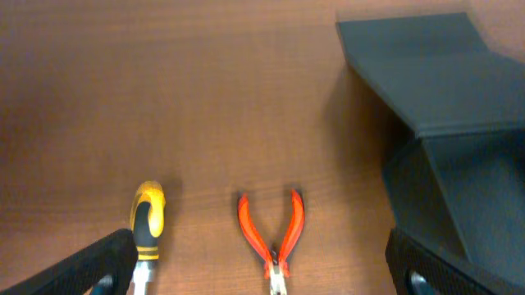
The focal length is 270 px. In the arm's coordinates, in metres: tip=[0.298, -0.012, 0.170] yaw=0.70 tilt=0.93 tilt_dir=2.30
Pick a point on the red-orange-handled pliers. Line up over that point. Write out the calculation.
Red-orange-handled pliers: at (291, 232)
Spot straight below the gripper: (268, 267)
Offset right in the picture ≈ 0.023 m
Offset up in the picture ≈ 0.032 m
Picture right, in the arm's axes = (cos(yaw), sin(yaw)) = (cos(0.70), sin(0.70)) = (0.765, 0.644)
Picture up, in the arm's axes = (-sin(yaw), cos(yaw)) = (-0.644, 0.765)
Move = offset right * picture right + offset up * picture up = 0.023 * (0.765, 0.644) + 0.032 * (-0.644, 0.765) = (-0.003, 0.039) m
Target = tip + move = (0.298, -0.012) + (-0.003, 0.039) = (0.295, 0.027) m
Distance to move = sqrt((-0.003)^2 + 0.039^2) = 0.039 m
Lined up already (within 0.02 m)? 0.039 >= 0.02, so no
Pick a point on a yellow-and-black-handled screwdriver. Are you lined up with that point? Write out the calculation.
Yellow-and-black-handled screwdriver: at (148, 217)
Spot straight below the gripper: (268, 267)
Offset right in the picture ≈ -0.113 m
Offset up in the picture ≈ 0.041 m
Picture right, in the arm's axes = (cos(yaw), sin(yaw)) = (cos(0.70), sin(0.70)) = (0.765, 0.644)
Picture up, in the arm's axes = (-sin(yaw), cos(yaw)) = (-0.644, 0.765)
Move = offset right * picture right + offset up * picture up = -0.113 * (0.765, 0.644) + 0.041 * (-0.644, 0.765) = (-0.113, -0.041) m
Target = tip + move = (0.298, -0.012) + (-0.113, -0.041) = (0.185, -0.053) m
Distance to move = sqrt((-0.113)^2 + (-0.041)^2) = 0.120 m
Lined up (within 0.02 m)? 0.120 >= 0.02, so no
